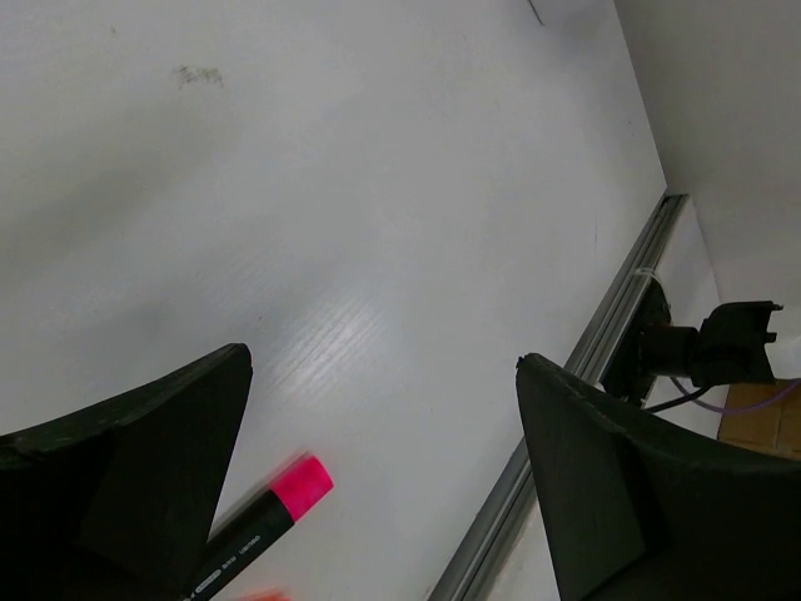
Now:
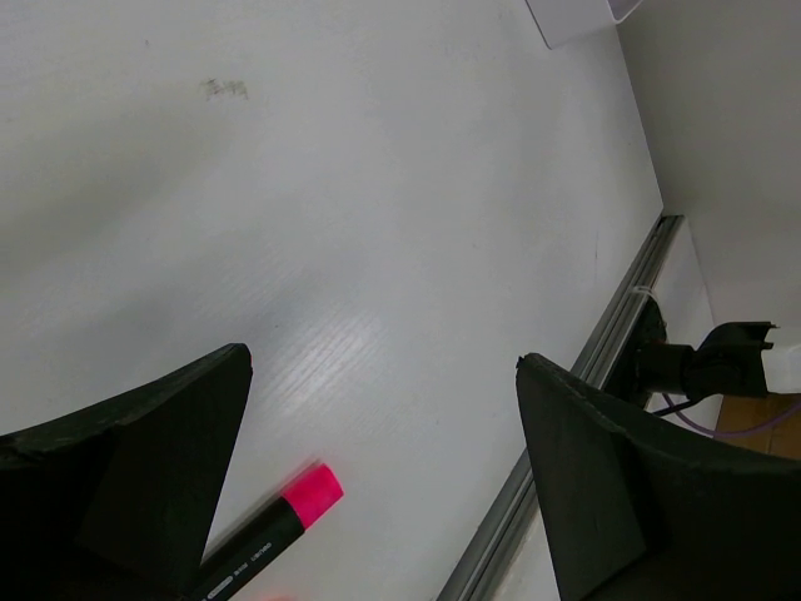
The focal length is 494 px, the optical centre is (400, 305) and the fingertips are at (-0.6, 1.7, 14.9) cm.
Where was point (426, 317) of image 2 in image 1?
[418, 306]
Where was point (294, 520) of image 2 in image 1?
[283, 513]
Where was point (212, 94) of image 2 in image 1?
[184, 82]
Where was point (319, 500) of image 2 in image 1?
[309, 492]
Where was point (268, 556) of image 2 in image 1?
[257, 549]
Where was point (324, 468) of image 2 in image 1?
[314, 461]
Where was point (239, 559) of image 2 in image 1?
[227, 552]
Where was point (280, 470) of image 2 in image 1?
[269, 462]
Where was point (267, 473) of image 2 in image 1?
[254, 466]
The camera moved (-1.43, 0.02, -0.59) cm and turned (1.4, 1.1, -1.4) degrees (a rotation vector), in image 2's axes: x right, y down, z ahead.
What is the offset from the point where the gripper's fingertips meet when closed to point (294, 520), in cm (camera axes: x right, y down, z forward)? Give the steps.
Same point in image 1: (283, 513)
Lens distortion: small
With the camera's turn undone = (283, 513) rotated by (-1.4, -1.1, 1.4) degrees = (266, 525)
Disparity in x = 266 - 294 = -28 px
Pixels from centre = 266 - 400 = -134 px
Depth = (focal length * move right - pixels from centre * move ahead) / disparity = (494 * (-1.43) - (-134) * (-0.59)) / (-28) = (-706.42 - 79.06) / (-28) = -785.48 / (-28) = 28.1 cm
Right of the camera = (x - centre x) * depth / focal length = (294 - 400) * 28.1 / 494 = -6.0 cm
Down from the camera = (y - centre y) * depth / focal length = (520 - 305) * 28.1 / 494 = 12.2 cm
From the fingertips = (right, down, depth) - fingertips = (-6.0, 12.2, 28.1) - (-0.6, 1.7, 14.9) = (-5.4, 10.5, 13.2) cm
Between the fingers? no
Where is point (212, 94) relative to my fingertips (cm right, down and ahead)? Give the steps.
Same point in image 1: (184, 82)
Lens distortion: small
With the camera's turn undone = (184, 82) rotated by (-1.4, -1.1, 1.4) degrees = (180, 89)
Disparity in x = 180 - 212 = -32 px
Pixels from centre = 180 - 400 = -220 px
Depth = (focal length * move right - pixels from centre * move ahead) / disparity = (494 * (-1.43) - (-220) * (-0.59)) / (-32) = (-706.42 - 129.8) / (-32) = -836.22 / (-32) = 26.1 cm
Right of the camera ~ -10.1 cm
Down from the camera ~ -11.3 cm
From the fingertips = (right, down, depth) - fingertips = (-10.1, -11.3, 26.1) - (-0.6, 1.7, 14.9) = (-9.5, -13.0, 11.2) cm
Between the fingers? no
